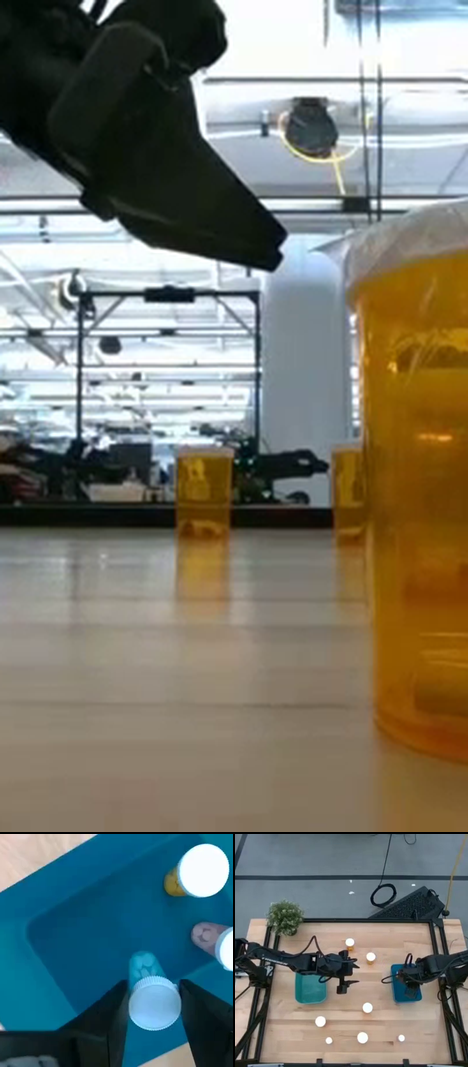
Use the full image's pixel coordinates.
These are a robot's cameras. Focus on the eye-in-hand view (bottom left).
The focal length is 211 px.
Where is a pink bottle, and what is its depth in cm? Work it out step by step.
Pixel: (228, 945)
Edge pixels: (225, 968), (229, 927)
Apparent size = √((229 - 225)² + (968 - 927)²) = 41 px
Physical size ≈ 2.3 cm
Depth = focal length · physical size / apparent size = 211 · 2.3 / 41 = 11.8 cm
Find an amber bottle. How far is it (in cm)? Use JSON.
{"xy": [196, 873], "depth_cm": 10.7}
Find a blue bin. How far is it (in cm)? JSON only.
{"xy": [2, 957], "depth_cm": 14.2}
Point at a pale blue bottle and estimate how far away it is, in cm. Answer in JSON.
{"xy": [150, 992], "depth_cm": 9.9}
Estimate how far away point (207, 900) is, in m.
0.173
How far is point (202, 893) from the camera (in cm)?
10.9
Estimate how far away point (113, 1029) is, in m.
0.065
